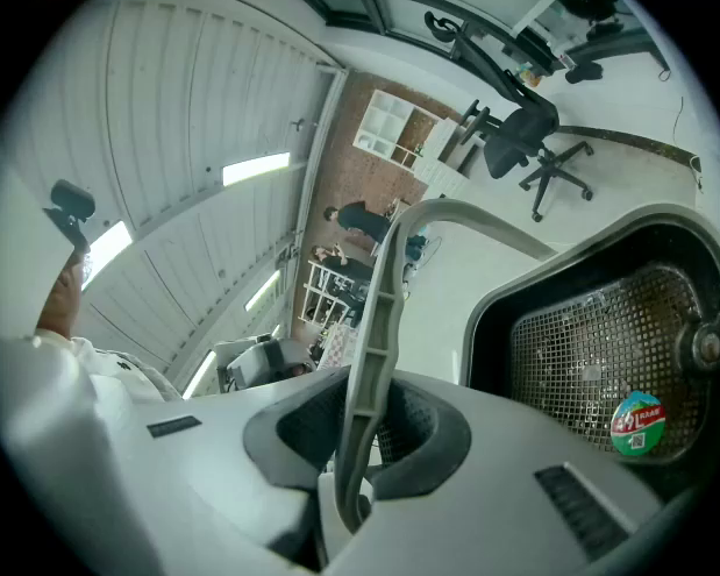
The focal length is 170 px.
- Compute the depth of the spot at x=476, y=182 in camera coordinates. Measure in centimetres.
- 193.3 centimetres.
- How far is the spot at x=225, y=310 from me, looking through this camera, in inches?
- 108.8 inches.
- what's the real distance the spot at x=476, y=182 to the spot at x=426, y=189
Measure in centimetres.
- 122.6 centimetres.
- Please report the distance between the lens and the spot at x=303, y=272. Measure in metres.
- 5.805 metres.
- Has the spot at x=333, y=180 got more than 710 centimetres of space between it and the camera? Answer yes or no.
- No.
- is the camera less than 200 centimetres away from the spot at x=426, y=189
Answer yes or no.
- No.
